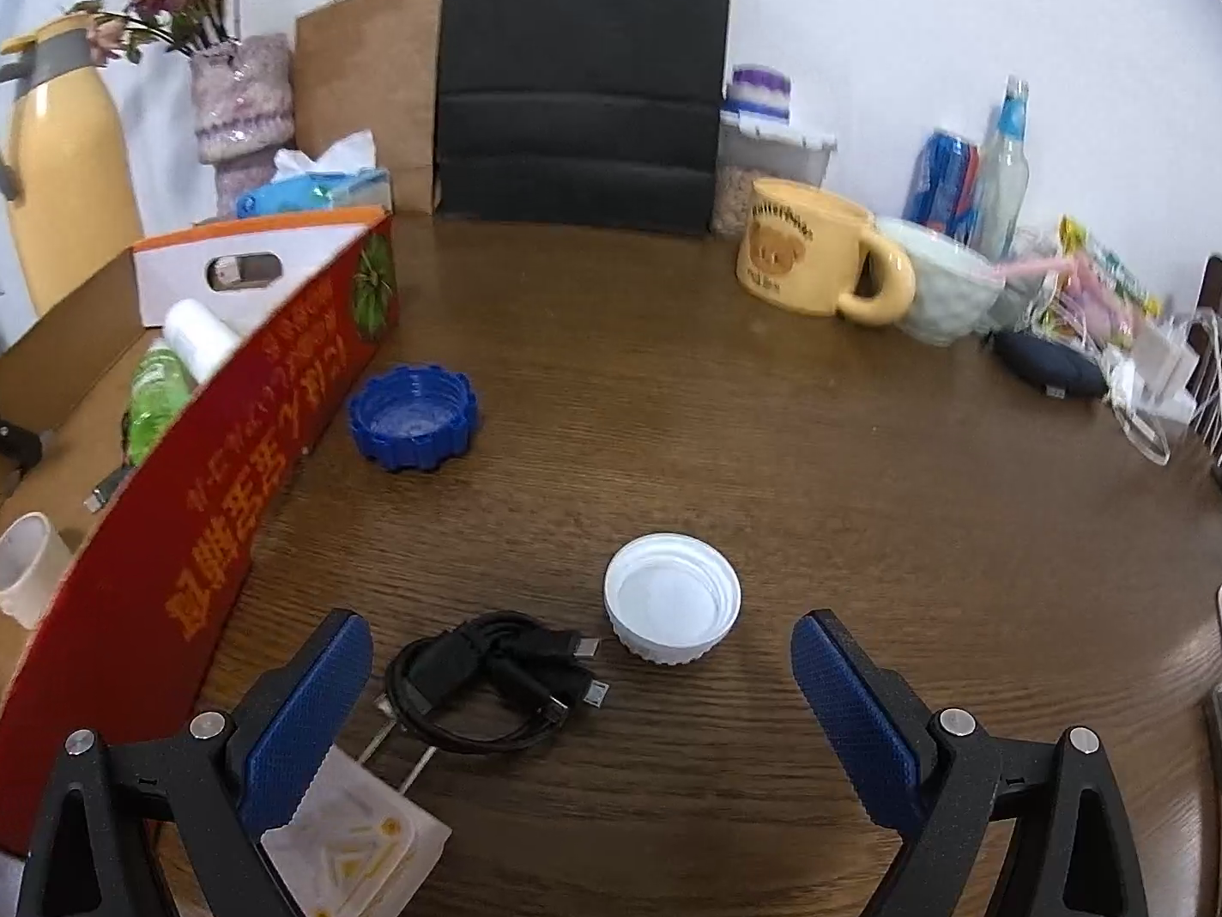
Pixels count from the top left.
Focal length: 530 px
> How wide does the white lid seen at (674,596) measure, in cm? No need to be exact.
Approx. 4 centimetres
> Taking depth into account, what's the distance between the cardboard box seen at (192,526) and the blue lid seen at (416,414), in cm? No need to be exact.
Approx. 11 centimetres
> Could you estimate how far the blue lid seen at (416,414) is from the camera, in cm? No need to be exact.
Approx. 22 centimetres
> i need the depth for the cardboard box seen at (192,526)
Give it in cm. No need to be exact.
Approx. 13 centimetres
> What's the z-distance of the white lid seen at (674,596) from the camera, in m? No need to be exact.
Approx. 0.15 metres
